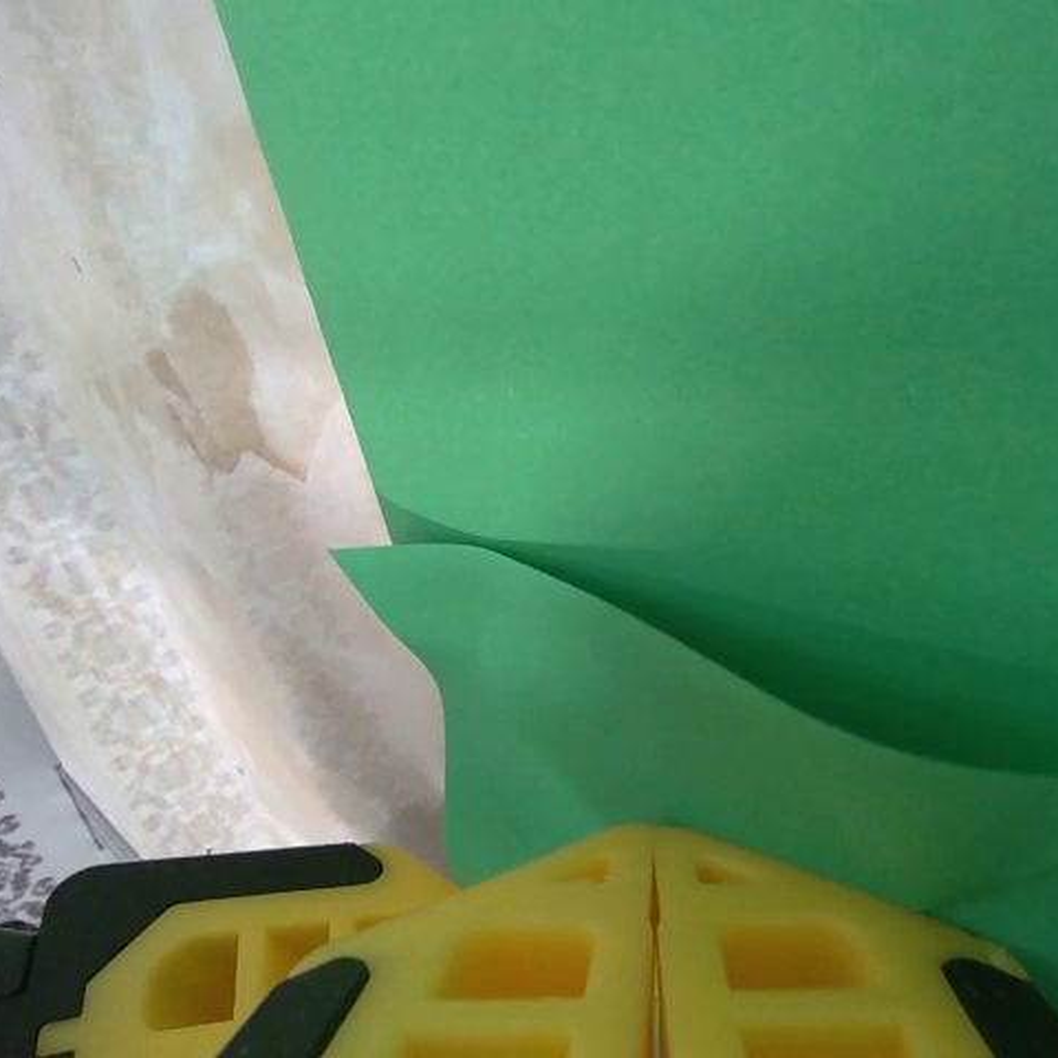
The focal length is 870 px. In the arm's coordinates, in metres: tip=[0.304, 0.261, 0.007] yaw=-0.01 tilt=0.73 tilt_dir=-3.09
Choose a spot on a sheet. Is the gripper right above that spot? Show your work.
Sheet: at (878, 287)
Going straight down, the gripper lands at: (665, 864)
Offset right in the picture ≈ 0.019 m
Offset up in the picture ≈ 0.064 m
Picture right, in the arm's axes = (cos(yaw), sin(yaw)) = (cos(-0.01), sin(-0.01)) = (1.000, -0.010)
Picture up, in the arm's axes = (-sin(yaw), cos(yaw)) = (0.010, 1.000)
Move = offset right × picture right + offset up × picture up = 0.019 × (1.000, -0.010) + 0.064 × (0.010, 1.000) = (0.020, 0.064) m
Goal = tip + move = (0.304, 0.261) + (0.020, 0.064) = (0.324, 0.325) m
Length of the move = √(0.020² + 0.064²) = 0.067 m
Lined up (within 0.02 m)? 0.067 ≥ 0.02, so no
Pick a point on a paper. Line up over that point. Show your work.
Paper: at (679, 728)
Going straight down, the gripper lands at: (665, 864)
Offset right in the picture ≈ 0.004 m
Offset up in the picture ≈ 0.023 m
Picture right, in the arm's axes = (cos(yaw), sin(yaw)) = (cos(-0.01), sin(-0.01)) = (1.000, -0.010)
Picture up, in the arm's axes = (-sin(yaw), cos(yaw)) = (0.010, 1.000)
Move = offset right × picture right + offset up × picture up = 0.004 × (1.000, -0.010) + 0.023 × (0.010, 1.000) = (0.004, 0.023) m
Goal = tip + move = (0.304, 0.261) + (0.004, 0.023) = (0.308, 0.284) m
Length of the move = √(0.004² + 0.023²) = 0.023 m
Lined up before moving (within 0.02 m)? 0.023 ≥ 0.02, so no
